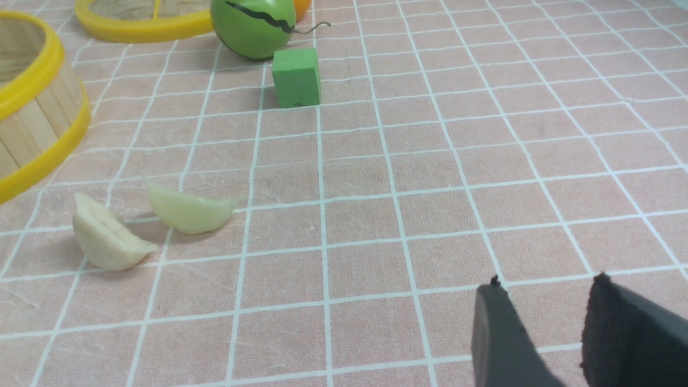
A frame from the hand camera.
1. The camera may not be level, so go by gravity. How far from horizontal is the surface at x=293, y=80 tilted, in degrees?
~90°
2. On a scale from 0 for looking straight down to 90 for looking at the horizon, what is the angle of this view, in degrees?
~47°
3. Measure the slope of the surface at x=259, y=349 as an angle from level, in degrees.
~0°
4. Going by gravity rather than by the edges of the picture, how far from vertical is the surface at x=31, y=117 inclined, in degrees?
~1°
